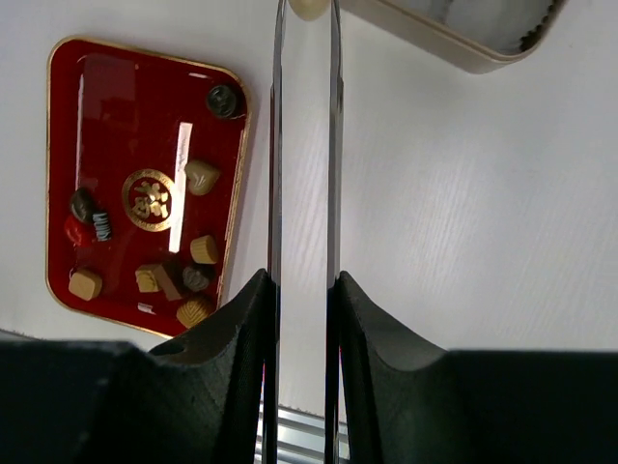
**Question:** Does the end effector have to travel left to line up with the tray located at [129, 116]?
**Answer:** Yes

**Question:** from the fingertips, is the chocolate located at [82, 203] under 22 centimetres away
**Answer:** No

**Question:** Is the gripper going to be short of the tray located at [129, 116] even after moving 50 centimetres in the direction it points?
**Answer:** No

